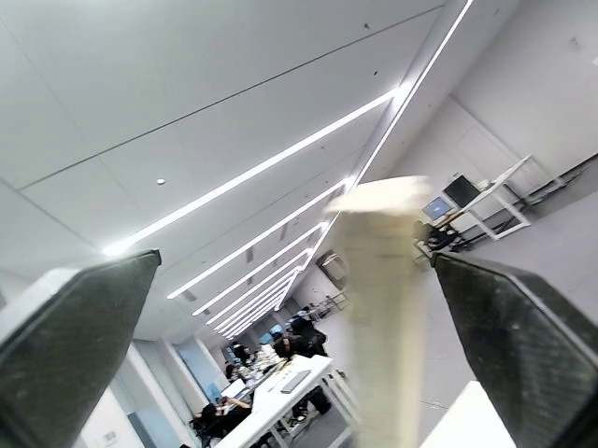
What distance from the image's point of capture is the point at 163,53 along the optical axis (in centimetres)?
153.2

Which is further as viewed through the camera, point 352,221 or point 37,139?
point 37,139

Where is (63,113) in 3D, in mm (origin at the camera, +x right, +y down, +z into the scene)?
(-1215, -658, 1465)

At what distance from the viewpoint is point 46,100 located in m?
1.374

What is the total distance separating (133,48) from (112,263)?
1.835 metres

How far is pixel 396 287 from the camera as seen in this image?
0.102 meters

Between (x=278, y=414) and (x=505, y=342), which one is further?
(x=278, y=414)

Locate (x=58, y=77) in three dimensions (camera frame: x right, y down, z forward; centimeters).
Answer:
(-113.3, -77.5, 133.0)

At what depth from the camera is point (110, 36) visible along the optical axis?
4.391 feet

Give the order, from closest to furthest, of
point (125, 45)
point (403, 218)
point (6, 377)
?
point (6, 377), point (403, 218), point (125, 45)

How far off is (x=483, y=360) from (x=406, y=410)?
6.3 centimetres

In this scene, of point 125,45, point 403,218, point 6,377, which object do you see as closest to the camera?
point 6,377

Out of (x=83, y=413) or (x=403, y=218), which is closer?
(x=83, y=413)

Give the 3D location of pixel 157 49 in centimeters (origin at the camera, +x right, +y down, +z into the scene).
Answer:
(-73.6, -100.8, 149.4)

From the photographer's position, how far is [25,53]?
1.194 meters

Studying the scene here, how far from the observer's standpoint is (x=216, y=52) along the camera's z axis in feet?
5.543

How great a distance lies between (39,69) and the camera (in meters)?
1.267

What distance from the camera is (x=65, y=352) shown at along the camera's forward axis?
0.208 feet

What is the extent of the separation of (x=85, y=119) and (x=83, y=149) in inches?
8.22

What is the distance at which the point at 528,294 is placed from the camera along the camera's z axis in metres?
0.061

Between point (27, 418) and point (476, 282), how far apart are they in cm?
10.6

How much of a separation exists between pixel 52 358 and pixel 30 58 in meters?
1.811
